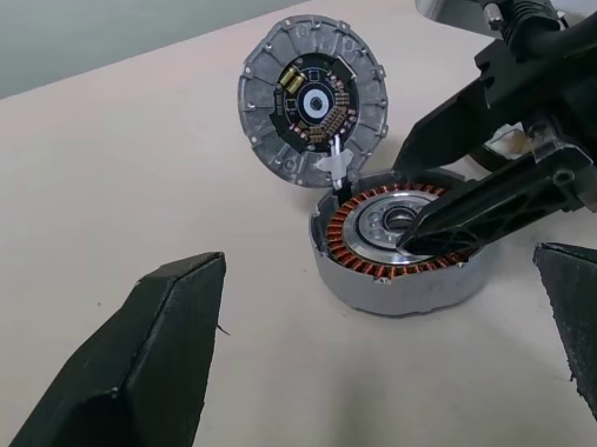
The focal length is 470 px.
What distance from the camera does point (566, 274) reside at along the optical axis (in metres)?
0.090

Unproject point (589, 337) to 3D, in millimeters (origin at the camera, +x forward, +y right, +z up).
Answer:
(82, 53, -21)

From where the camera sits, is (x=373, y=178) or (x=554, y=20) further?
(x=373, y=178)

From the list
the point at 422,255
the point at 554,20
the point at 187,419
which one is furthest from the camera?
the point at 422,255

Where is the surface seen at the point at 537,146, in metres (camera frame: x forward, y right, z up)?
(0.150, 0.079, 0.025)

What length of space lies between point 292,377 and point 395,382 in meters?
0.038

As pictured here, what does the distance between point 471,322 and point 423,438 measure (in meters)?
0.055

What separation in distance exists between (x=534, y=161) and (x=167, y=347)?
5.19 inches

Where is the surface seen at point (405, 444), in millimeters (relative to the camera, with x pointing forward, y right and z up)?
(151, 35, -71)

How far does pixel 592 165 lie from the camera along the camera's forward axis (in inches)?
5.66

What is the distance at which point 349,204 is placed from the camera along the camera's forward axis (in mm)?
221

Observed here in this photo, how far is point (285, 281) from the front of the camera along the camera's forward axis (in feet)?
0.718

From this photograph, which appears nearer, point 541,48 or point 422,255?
point 541,48

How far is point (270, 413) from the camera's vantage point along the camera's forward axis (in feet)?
0.544

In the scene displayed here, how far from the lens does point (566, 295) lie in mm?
90

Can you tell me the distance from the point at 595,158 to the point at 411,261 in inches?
2.99

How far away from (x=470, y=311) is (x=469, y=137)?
7.3cm

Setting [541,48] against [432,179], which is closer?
[541,48]

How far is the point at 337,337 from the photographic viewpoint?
7.51 inches

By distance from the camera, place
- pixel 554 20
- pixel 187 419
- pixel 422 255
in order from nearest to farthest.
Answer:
pixel 187 419 < pixel 554 20 < pixel 422 255

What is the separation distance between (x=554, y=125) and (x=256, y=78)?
12.4 centimetres

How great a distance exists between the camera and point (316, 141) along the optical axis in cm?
22.8

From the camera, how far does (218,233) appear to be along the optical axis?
246 mm
